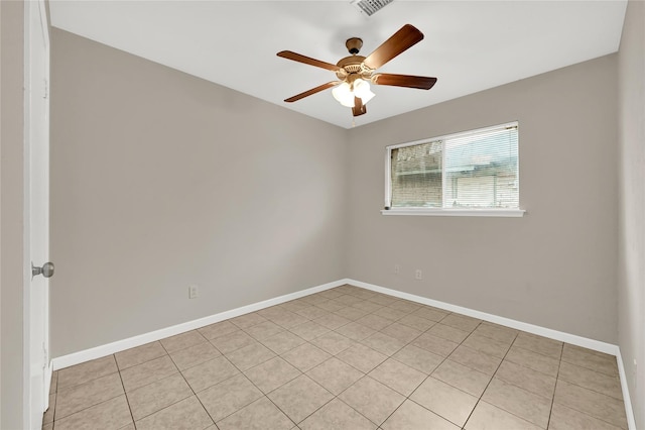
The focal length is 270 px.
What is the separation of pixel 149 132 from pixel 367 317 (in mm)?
2937

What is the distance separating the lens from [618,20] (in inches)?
75.2

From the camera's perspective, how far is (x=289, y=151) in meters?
3.63

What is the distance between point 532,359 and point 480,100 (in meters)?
2.64

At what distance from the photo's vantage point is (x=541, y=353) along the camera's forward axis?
7.55 ft

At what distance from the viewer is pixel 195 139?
8.93ft

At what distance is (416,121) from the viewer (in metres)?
3.59

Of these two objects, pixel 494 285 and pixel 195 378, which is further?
pixel 494 285

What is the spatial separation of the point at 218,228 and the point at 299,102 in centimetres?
187

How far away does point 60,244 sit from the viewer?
203 centimetres

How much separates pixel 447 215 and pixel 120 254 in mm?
3454

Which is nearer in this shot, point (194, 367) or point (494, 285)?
point (194, 367)

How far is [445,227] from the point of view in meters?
3.31

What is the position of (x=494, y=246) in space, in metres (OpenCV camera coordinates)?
(1.89, 0.35, 2.93)

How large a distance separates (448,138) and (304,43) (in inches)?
84.8

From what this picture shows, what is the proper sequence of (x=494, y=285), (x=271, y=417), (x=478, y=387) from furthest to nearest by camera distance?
(x=494, y=285), (x=478, y=387), (x=271, y=417)

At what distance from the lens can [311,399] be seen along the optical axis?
68.7 inches

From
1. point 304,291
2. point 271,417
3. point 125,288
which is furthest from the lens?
point 304,291

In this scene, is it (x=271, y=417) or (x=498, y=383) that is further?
(x=498, y=383)

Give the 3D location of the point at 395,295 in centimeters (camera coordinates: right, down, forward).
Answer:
(105, 115, 381)

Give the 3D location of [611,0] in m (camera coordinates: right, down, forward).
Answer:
(1.88, -1.40, 1.73)

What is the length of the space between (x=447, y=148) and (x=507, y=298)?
186cm

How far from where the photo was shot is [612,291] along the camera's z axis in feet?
7.50
